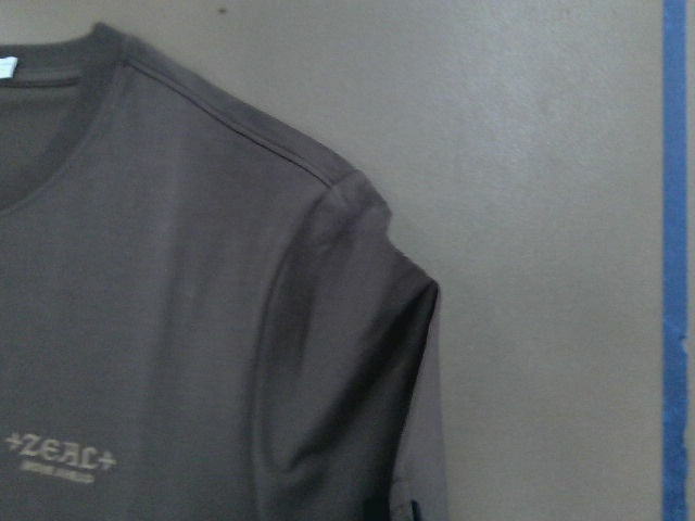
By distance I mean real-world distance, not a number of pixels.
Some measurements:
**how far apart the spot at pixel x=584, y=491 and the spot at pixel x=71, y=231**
26.2 centimetres

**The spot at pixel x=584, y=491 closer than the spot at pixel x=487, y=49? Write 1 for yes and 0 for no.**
1

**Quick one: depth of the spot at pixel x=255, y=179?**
24.2 centimetres

